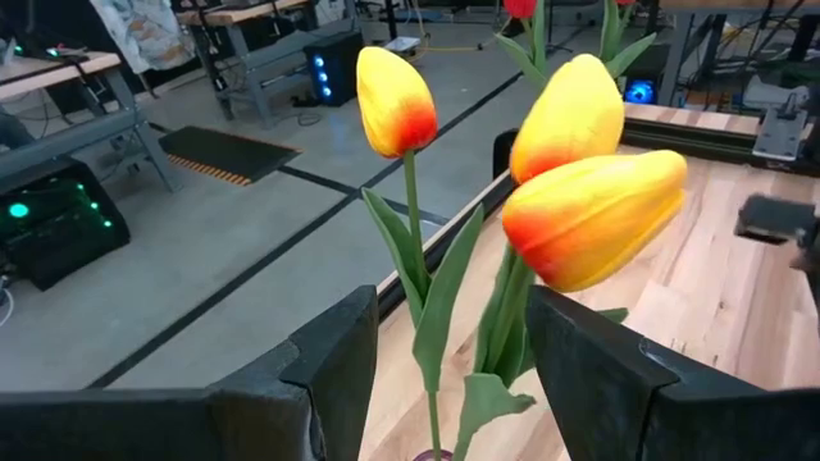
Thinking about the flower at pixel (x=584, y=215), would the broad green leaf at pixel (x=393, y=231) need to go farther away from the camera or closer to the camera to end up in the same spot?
closer
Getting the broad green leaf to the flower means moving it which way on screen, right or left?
right
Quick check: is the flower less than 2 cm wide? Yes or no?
no
